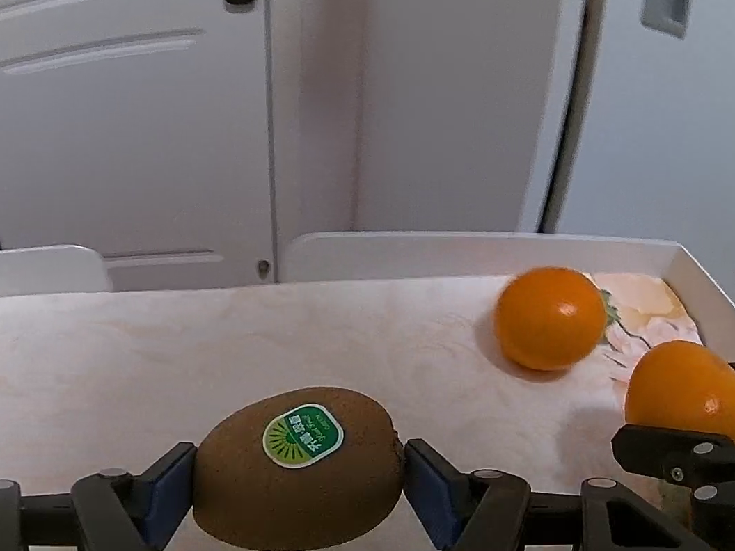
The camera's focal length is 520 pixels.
d(the orange at (550, 314), the kiwi at (260, 503)) = 0.178 metres
width of the kiwi in scene = 0.055 metres
camera-to-orange at (550, 314) distance = 0.232 metres
